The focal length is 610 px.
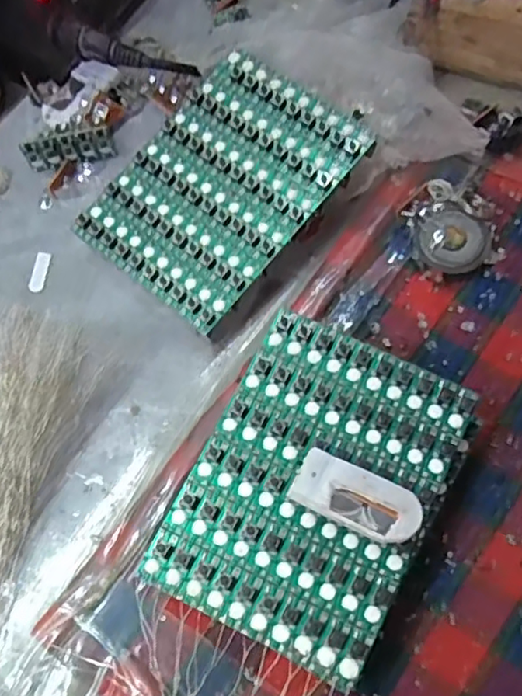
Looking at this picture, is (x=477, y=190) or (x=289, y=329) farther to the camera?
(x=477, y=190)

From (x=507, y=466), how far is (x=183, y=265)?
0.596 ft

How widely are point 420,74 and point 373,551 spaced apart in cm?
25.2

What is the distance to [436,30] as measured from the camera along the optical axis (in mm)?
361

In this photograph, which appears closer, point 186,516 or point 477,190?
point 186,516

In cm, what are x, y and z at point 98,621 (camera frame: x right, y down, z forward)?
(-7.0, 12.0, 25.1)

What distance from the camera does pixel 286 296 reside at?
1.052ft

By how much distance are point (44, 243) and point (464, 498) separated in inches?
9.86

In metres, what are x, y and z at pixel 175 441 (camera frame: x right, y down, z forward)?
(-0.040, 0.047, 0.287)

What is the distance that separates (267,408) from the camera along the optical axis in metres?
0.261

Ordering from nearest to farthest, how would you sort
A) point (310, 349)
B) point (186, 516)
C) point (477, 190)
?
point (186, 516), point (310, 349), point (477, 190)

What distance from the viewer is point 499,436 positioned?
0.923 feet

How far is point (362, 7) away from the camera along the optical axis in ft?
1.232

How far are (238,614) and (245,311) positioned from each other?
0.501 ft

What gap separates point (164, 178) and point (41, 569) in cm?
20.0

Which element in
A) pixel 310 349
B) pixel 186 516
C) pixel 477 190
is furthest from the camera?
pixel 477 190

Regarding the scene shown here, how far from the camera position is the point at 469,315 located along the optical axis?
1.015 feet

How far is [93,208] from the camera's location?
329 millimetres

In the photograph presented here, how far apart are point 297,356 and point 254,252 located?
0.065m

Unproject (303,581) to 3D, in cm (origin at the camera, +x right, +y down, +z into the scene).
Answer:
(1.7, 9.3, 23.0)

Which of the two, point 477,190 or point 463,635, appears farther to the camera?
point 477,190

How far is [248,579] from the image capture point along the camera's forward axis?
0.757ft

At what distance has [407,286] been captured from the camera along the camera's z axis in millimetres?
319
